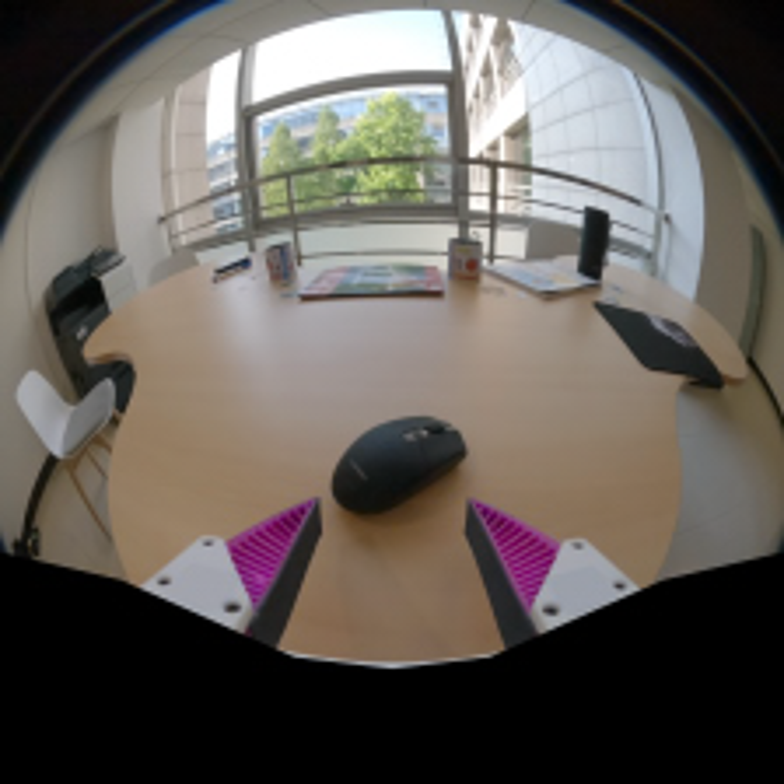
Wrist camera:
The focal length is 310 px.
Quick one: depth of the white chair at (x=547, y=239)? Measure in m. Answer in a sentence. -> Seen from the camera, the white chair at (x=547, y=239) lies at a depth of 1.281 m.
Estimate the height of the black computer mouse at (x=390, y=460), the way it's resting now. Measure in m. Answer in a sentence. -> As it sits, the black computer mouse at (x=390, y=460) is 0.037 m tall.
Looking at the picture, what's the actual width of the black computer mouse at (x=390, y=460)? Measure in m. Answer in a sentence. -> The physical width of the black computer mouse at (x=390, y=460) comes out to 0.057 m.
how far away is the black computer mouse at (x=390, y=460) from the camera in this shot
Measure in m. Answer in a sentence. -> Along the camera's viewing axis, the black computer mouse at (x=390, y=460) is 0.207 m out.
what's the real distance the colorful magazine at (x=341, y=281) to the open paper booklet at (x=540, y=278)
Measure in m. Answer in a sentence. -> Taking depth into account, the colorful magazine at (x=341, y=281) and the open paper booklet at (x=540, y=278) are 0.442 m apart.
